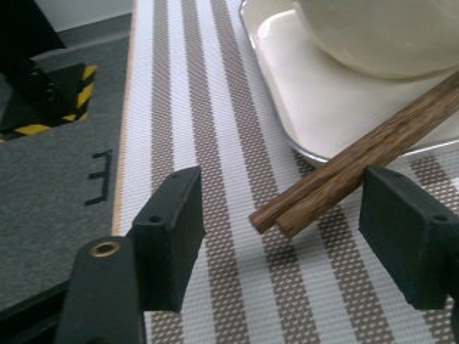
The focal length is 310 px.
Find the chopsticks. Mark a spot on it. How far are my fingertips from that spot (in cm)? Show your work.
Where the fingertips would meet: pixel (278, 192), depth ≈ 11.4 cm
Chopsticks: pixel (390, 141), depth ≈ 9.6 cm
Forward = object depth - fingertip depth = 9.6 - 11.4 = -1.8 cm
Right of the fingertips ≈ 3.4 cm
Down from the fingertips ≈ -1.7 cm
Distance = sqrt(forward^2 + right^2 + down^2) = sqrt((-1.8)^2 + 3.4^2 + (-1.7)^2) = 4.2 cm
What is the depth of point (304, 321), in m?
0.104
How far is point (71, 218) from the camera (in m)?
0.881
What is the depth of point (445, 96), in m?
0.121
